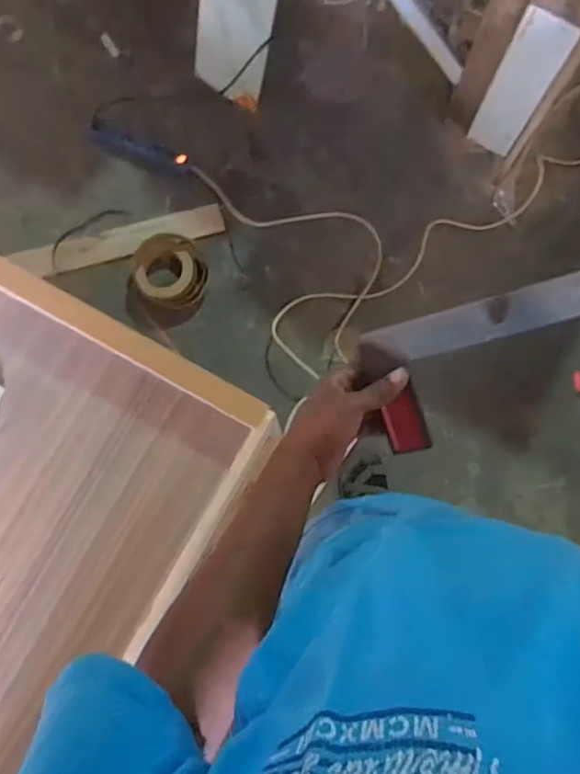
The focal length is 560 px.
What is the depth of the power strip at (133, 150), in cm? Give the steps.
Opposite edges: (89, 131), (188, 170)
Physical size: about 29.0 cm
Size in pixels = sqrt((188 - 89)^2 + (170 - 131)^2) = 106 px
Depth = focal length * physical size / size in pixels = 560 * 29.0 / 106 = 153.2 cm
